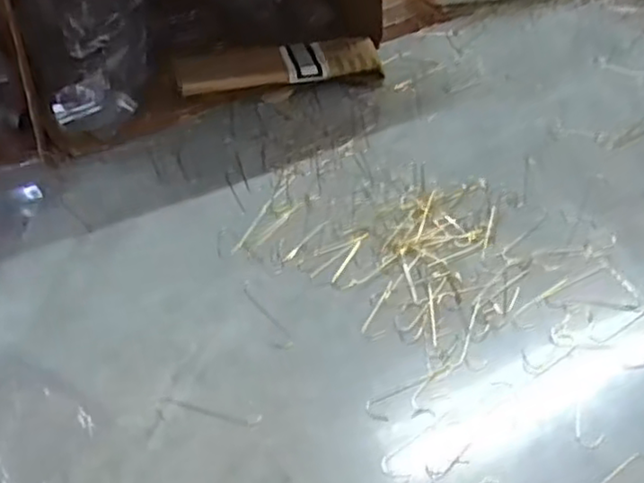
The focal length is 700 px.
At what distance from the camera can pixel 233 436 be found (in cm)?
39.6

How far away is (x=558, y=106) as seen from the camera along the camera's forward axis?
64.8 cm

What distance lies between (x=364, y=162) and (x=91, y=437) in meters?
0.315

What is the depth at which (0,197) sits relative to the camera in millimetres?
563

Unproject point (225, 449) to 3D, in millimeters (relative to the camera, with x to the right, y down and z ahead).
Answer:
(-54, 117, 390)

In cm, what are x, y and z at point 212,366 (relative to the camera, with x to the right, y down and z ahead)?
(-6.9, 7.8, 43.6)

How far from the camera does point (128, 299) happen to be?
47.9cm

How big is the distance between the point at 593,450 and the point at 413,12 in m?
0.600

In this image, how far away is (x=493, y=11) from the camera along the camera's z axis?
81.7cm

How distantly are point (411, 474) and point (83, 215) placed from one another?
33.3 cm

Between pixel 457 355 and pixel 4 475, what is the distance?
10.80 inches

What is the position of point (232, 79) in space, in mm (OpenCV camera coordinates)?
(-85, -154, 663)

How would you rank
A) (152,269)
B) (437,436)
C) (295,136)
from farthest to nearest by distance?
1. (295,136)
2. (152,269)
3. (437,436)

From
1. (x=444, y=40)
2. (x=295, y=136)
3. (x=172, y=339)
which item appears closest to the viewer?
(x=172, y=339)

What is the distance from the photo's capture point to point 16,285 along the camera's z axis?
492mm

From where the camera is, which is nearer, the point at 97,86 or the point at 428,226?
the point at 428,226

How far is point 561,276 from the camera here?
0.484 metres

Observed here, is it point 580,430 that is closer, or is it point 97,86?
point 580,430

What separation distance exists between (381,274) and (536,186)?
15.8cm

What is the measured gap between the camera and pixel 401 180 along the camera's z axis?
0.570 meters

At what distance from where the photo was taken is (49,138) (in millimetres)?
627

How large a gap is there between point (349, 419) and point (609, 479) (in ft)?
0.450

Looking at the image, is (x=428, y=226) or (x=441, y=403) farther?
(x=428, y=226)
